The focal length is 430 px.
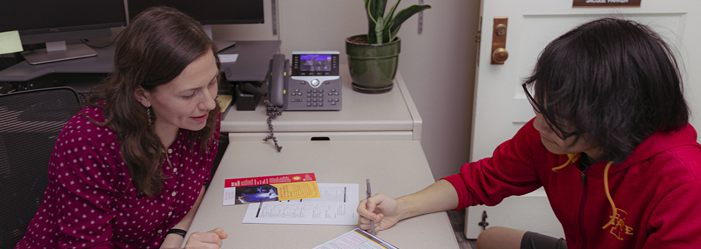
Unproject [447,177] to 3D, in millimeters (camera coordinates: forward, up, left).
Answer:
(1084, -134, -243)

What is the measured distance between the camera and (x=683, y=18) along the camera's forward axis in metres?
1.55

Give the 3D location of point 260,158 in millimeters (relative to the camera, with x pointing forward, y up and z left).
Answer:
(1237, -97, 259)

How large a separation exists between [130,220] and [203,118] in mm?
273

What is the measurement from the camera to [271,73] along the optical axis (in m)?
1.43

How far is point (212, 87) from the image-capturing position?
3.25 ft

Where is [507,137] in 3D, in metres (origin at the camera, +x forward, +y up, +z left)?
(1.76, -0.05, -0.64)

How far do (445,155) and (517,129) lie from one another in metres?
0.53

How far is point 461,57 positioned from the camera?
202 centimetres

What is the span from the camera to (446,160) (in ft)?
7.39

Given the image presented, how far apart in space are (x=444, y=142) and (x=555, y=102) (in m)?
1.51

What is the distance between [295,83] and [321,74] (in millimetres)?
99

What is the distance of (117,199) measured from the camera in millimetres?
919

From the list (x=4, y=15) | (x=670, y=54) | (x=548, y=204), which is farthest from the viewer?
(x=548, y=204)

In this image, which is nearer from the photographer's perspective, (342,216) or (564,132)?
(564,132)

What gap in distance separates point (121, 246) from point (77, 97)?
0.37 meters

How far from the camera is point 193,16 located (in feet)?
5.38

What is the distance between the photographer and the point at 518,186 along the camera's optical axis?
40.2 inches

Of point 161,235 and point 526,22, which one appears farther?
point 526,22

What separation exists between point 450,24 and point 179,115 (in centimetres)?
139

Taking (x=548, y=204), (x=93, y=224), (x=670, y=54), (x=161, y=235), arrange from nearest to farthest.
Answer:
(x=670, y=54) < (x=93, y=224) < (x=161, y=235) < (x=548, y=204)

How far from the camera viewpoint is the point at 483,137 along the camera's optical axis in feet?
5.79

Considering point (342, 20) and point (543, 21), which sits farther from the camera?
point (342, 20)
